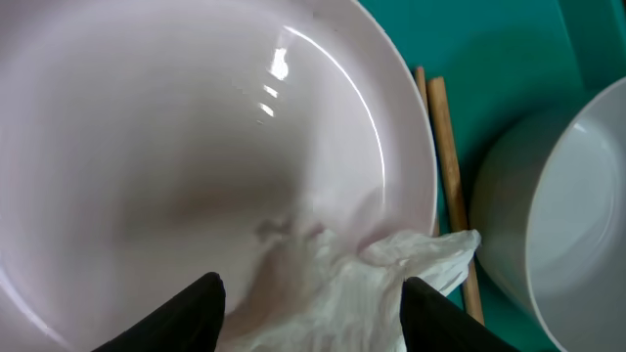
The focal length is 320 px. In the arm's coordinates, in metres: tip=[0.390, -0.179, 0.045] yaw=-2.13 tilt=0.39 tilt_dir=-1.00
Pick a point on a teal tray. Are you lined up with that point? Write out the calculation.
Teal tray: at (522, 53)
Where the gripper would land: (295, 246)
Gap right in the picture ≈ 0.112 m
Gap up in the picture ≈ 0.089 m
Picture right, in the arm's axes = (cos(yaw), sin(yaw)) = (cos(-2.13), sin(-2.13)) = (-0.531, -0.848)
Picture up, in the arm's axes = (-sin(yaw), cos(yaw)) = (0.848, -0.531)
Move = gap right × picture right + gap up × picture up = 0.112 × (-0.531, -0.848) + 0.089 × (0.848, -0.531) = (0.016, -0.142) m
Goal = tip + move = (0.390, -0.179) + (0.016, -0.142) = (0.406, -0.321) m
Distance to move = √(0.016² + (-0.142)²) = 0.143 m
Lined up (within 0.02 m)? 0.143 ≥ 0.02, so no
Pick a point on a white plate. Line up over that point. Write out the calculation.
White plate: at (209, 113)
Where the gripper would land: (295, 246)
Gap right in the picture ≈ -0.034 m
Gap up in the picture ≈ 0.056 m
Picture right, in the arm's axes = (cos(yaw), sin(yaw)) = (cos(-2.13), sin(-2.13)) = (-0.531, -0.848)
Picture up, in the arm's axes = (-sin(yaw), cos(yaw)) = (0.848, -0.531)
Move = gap right × picture right + gap up × picture up = -0.034 × (-0.531, -0.848) + 0.056 × (0.848, -0.531) = (0.066, -0.001) m
Goal = tip + move = (0.390, -0.179) + (0.066, -0.001) = (0.456, -0.180) m
Distance to move = √(0.066² + (-0.001)²) = 0.066 m
Lined up before the move (within 0.02 m)? 0.066 ≥ 0.02, so no
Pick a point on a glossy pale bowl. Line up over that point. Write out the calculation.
Glossy pale bowl: at (549, 219)
Where the gripper would land: (295, 246)
Gap right in the picture ≈ 0.135 m
Gap up in the picture ≈ 0.005 m
Picture right, in the arm's axes = (cos(yaw), sin(yaw)) = (cos(-2.13), sin(-2.13)) = (-0.531, -0.848)
Picture up, in the arm's axes = (-sin(yaw), cos(yaw)) = (0.848, -0.531)
Move = gap right × picture right + gap up × picture up = 0.135 × (-0.531, -0.848) + 0.005 × (0.848, -0.531) = (-0.067, -0.117) m
Goal = tip + move = (0.390, -0.179) + (-0.067, -0.117) = (0.323, -0.296) m
Distance to move = √((-0.067)² + (-0.117)²) = 0.135 m
Lined up before the move (within 0.02 m)? 0.135 ≥ 0.02, so no
